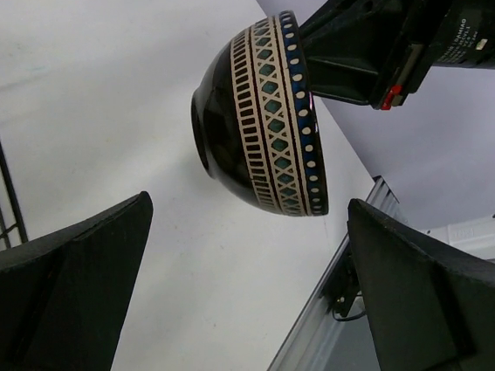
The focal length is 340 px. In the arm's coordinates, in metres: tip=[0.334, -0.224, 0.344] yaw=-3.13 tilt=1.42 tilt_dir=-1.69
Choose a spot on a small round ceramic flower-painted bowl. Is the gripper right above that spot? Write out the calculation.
Small round ceramic flower-painted bowl: pixel (255, 126)
Where the gripper would land: (74, 286)
Offset right in the image ≈ -0.011 m, after correcting for the viewing angle (in raw pixels, the point is right of the landing spot)
Offset up in the image ≈ 0.028 m
Image right, in the arm's axes = (cos(yaw), sin(yaw)) = (cos(-3.13), sin(-3.13)) = (-1.000, -0.012)
Image up, in the arm's axes = (-sin(yaw), cos(yaw)) = (0.012, -1.000)
Move = offset right × image right + offset up × image up = -0.011 × (-1.000, -0.012) + 0.028 × (0.012, -1.000) = (0.011, -0.028) m
Target = tip + move = (0.334, -0.224) + (0.011, -0.028) = (0.345, -0.252) m
Distance to move = √(0.011² + (-0.028)²) = 0.030 m
Lined up (within 0.02 m)? 0.030 ≥ 0.02, so no
